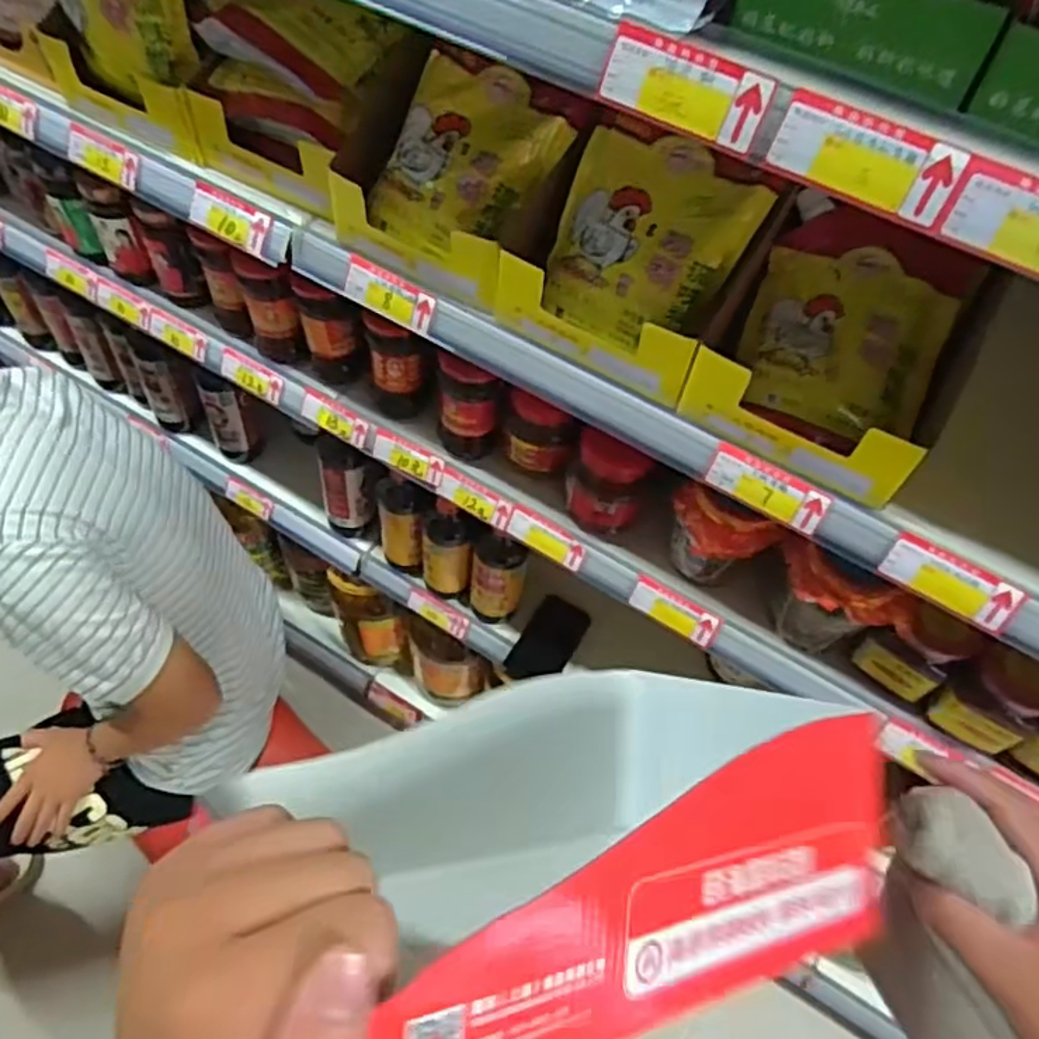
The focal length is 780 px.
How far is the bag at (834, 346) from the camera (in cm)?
58.1
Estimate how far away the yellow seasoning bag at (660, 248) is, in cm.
58.6
